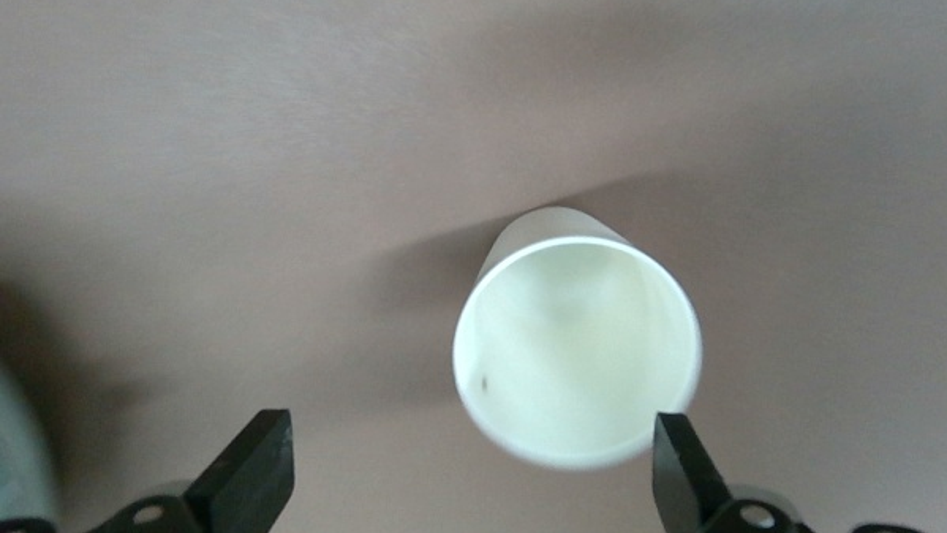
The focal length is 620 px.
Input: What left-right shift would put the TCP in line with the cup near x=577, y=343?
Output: Right: 0.038 m
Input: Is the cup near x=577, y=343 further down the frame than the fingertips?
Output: No
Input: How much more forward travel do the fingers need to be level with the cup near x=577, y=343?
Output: 0.090 m
